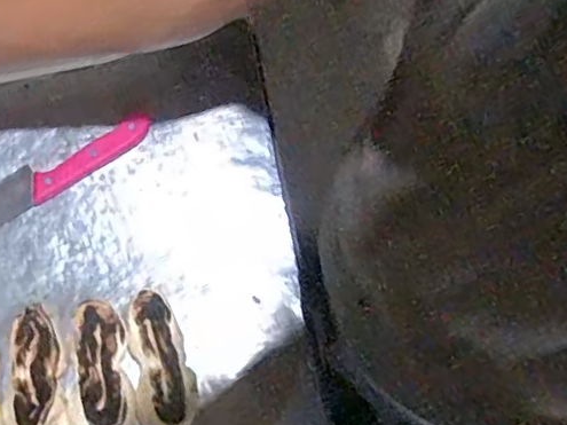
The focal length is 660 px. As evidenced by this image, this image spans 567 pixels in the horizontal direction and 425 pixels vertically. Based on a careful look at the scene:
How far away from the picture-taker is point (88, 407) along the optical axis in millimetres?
470

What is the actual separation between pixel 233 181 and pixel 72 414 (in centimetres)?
22.9

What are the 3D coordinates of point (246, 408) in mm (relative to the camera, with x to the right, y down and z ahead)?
(-28, 146, 496)

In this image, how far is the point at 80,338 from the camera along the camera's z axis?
48.9 centimetres

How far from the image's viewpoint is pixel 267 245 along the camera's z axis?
1.819ft

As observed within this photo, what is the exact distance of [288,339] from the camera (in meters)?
0.525

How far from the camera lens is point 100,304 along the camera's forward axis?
0.500 meters

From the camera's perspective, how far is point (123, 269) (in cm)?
53.7

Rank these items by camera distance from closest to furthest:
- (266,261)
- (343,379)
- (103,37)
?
(103,37)
(343,379)
(266,261)

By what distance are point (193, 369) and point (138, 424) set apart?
5.9 cm

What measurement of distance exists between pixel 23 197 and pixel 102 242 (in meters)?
0.081

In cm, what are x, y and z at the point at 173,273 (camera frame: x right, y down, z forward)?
(-9.1, 5.0, 54.0)

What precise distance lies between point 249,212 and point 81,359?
183mm

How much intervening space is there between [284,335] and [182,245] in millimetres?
112

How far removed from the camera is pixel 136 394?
0.479 metres

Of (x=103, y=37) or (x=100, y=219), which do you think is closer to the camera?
(x=103, y=37)

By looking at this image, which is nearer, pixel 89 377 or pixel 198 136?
pixel 89 377

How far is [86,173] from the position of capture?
0.557 meters

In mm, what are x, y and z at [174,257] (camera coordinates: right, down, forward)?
(-91, 37, 547)

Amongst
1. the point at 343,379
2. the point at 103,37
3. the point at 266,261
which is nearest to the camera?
the point at 103,37

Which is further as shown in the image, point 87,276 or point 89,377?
point 87,276

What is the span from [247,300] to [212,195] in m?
0.098

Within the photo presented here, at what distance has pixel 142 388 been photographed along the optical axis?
1.580ft
